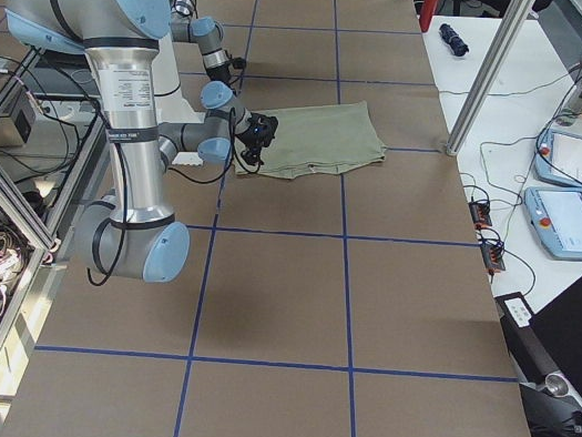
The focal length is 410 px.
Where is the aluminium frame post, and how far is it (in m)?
(519, 12), 1.032 m
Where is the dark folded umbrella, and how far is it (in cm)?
(451, 39), 202.1 cm
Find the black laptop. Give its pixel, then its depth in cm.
(570, 348), 91.4 cm
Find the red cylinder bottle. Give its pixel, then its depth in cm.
(430, 1), 199.2 cm
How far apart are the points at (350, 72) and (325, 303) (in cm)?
109.3
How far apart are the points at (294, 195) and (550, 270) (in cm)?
83.9
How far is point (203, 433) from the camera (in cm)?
92.3
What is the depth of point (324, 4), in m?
2.068
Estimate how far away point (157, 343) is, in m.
1.043
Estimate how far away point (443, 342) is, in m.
1.045
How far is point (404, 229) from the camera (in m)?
1.256
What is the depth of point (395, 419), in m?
0.938
